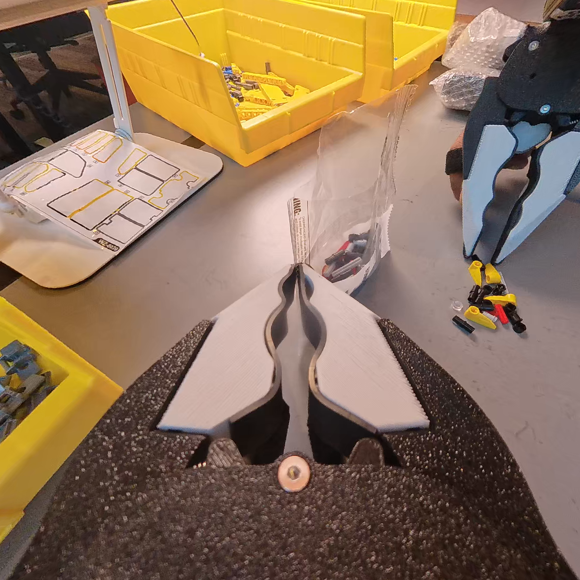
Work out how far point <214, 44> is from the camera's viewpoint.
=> 0.481 m.
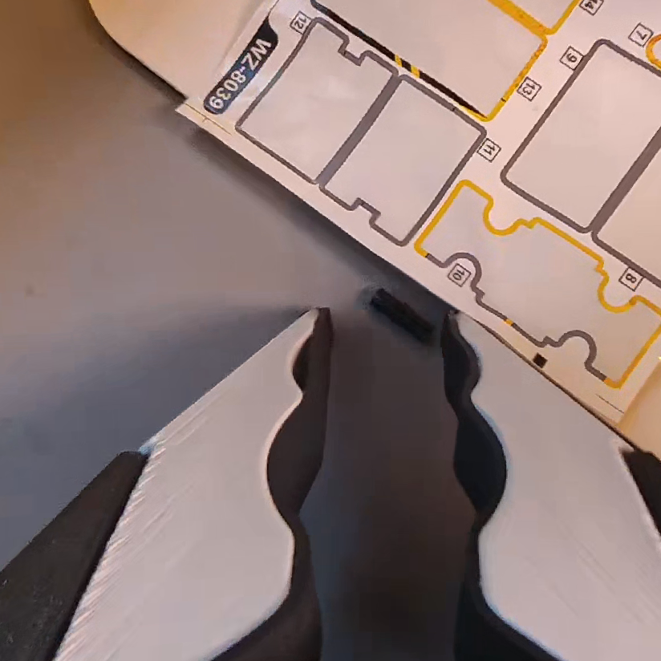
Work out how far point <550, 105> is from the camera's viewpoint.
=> 0.153 m.
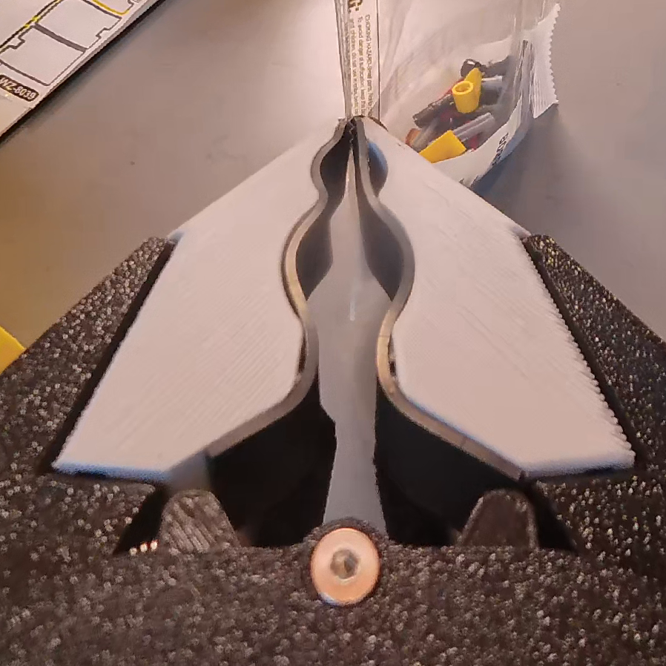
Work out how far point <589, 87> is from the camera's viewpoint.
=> 0.234 m.
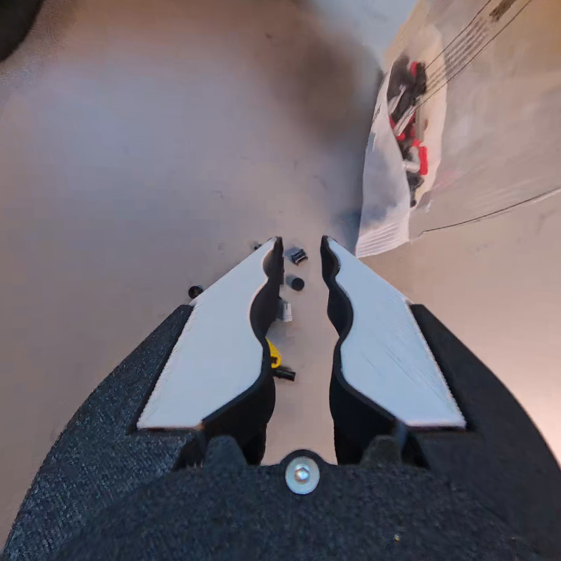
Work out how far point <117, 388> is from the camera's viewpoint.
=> 0.074 m.
